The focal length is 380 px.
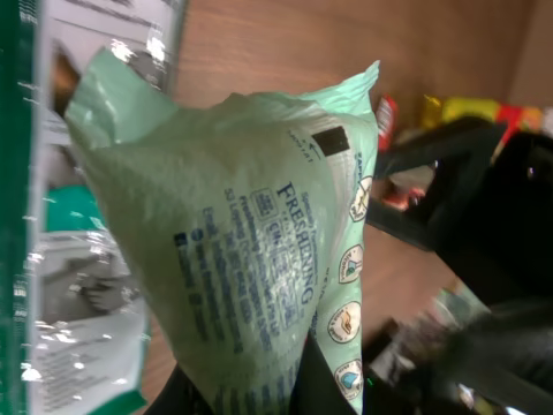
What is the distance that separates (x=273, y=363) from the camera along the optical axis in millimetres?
61

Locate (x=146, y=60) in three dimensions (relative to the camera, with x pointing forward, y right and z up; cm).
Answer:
(16.1, -5.7, 6.5)

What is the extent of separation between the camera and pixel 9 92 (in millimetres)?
129

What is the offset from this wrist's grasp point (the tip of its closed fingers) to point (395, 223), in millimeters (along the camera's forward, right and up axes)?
(75, 60, 27)

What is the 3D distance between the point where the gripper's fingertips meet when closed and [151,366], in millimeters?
173

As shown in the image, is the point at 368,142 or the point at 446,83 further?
the point at 446,83

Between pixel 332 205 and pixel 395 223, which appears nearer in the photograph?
pixel 332 205

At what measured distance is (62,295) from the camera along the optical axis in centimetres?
16.6

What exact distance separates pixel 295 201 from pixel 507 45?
0.752 m

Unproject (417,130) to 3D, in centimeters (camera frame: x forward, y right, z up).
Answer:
(45.7, 16.8, 9.2)

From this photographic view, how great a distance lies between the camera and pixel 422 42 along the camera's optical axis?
40.2 centimetres

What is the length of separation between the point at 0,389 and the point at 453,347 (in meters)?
0.177

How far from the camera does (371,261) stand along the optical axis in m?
0.466

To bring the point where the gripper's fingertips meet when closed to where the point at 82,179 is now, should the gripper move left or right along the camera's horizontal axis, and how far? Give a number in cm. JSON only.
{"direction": "left", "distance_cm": 7.8}

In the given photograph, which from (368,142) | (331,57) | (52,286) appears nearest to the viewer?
(368,142)

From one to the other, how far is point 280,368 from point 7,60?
14.0 cm

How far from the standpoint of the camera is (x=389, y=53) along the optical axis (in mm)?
358

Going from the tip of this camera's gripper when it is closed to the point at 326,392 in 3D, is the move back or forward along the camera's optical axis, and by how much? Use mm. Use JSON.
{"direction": "back", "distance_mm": 34}

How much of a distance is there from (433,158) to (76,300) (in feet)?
0.564

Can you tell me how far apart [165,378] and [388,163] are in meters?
0.205

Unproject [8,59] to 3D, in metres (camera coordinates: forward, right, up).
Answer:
(0.126, -0.095, 0.053)

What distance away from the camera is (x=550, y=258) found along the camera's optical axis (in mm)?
145

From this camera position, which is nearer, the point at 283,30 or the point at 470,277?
the point at 470,277

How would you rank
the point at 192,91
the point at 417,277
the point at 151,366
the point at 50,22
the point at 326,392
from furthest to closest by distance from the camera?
the point at 417,277 → the point at 151,366 → the point at 192,91 → the point at 50,22 → the point at 326,392

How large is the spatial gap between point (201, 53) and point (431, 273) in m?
0.638

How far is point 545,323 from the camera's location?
0.084 meters

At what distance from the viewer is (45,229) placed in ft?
0.503
